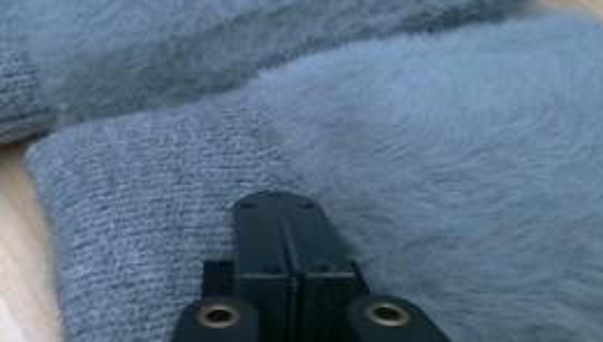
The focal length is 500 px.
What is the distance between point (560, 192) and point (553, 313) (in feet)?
0.084

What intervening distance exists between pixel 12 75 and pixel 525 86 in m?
0.129

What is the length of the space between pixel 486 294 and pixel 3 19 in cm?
13.5

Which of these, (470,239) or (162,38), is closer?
(470,239)

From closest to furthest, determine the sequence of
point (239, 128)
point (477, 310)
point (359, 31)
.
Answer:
point (477, 310) < point (239, 128) < point (359, 31)

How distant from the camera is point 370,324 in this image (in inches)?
2.67

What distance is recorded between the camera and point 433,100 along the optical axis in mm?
140

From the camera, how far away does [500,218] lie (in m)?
0.108

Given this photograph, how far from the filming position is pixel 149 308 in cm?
8.9

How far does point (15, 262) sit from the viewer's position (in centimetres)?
12.4

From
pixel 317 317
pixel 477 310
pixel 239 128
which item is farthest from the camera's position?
pixel 239 128

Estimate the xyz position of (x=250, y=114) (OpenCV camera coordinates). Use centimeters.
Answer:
(-1.3, -1.4, 12.6)

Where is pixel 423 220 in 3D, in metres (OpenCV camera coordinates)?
(0.025, 0.010, 0.108)

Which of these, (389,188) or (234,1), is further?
(234,1)

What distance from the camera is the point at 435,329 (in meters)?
0.068

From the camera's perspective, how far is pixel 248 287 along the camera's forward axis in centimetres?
7.5

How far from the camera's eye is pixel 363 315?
70 mm

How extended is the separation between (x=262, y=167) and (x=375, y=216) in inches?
1.08

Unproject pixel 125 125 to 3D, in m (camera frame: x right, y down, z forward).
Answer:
(-0.047, -0.012, 0.130)

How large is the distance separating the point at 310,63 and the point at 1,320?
0.108 m

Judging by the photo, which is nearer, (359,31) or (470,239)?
(470,239)

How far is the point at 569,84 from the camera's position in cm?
14.0
